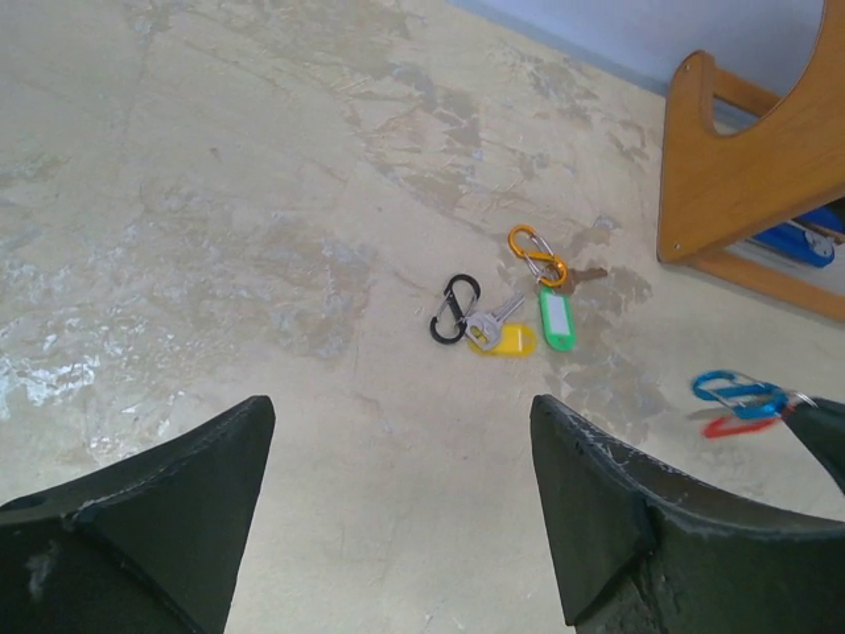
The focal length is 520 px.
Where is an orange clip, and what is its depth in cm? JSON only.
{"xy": [556, 264], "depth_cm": 36.3}
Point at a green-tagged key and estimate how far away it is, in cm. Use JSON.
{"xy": [559, 324], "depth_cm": 34.8}
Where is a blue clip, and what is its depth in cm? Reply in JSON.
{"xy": [770, 399], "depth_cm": 22.4}
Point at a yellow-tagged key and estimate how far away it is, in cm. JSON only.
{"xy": [518, 342], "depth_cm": 34.2}
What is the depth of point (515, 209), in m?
0.369
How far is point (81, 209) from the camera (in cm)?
28.4
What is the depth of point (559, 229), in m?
0.376
